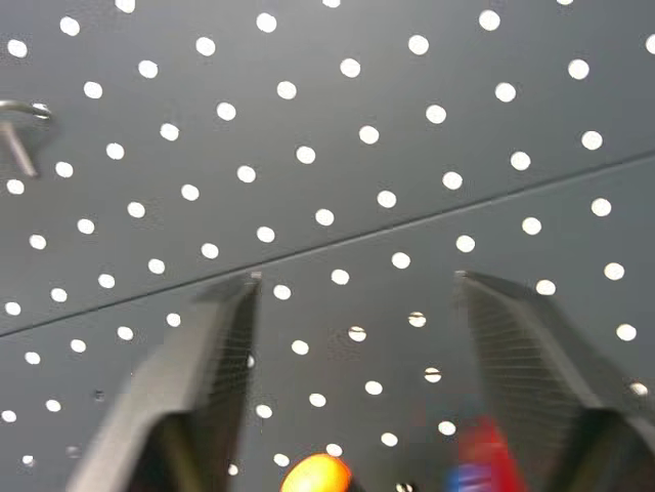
**Question:** distance camera the point at 565,368
**Answer:** Around 6.4 cm.

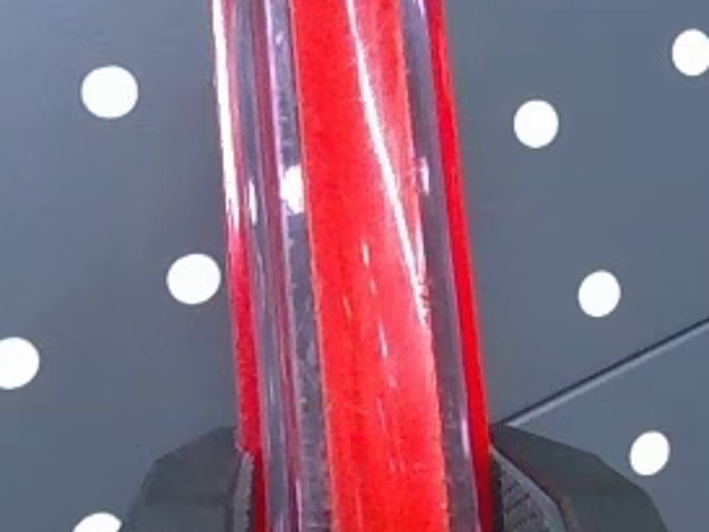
**Question:** distance camera the point at 170,245
**Answer:** Around 13.1 cm.

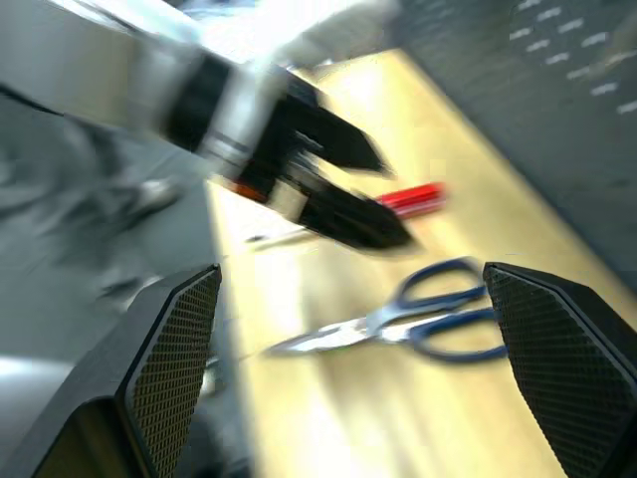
**Question:** distance camera the point at 283,432
**Answer:** Around 25.5 cm.

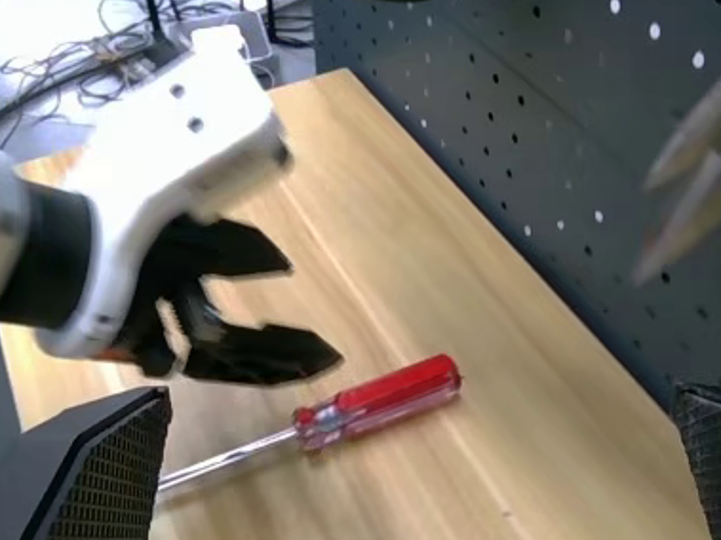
**Question:** distance camera the point at 505,474
**Answer:** Around 34.9 cm.

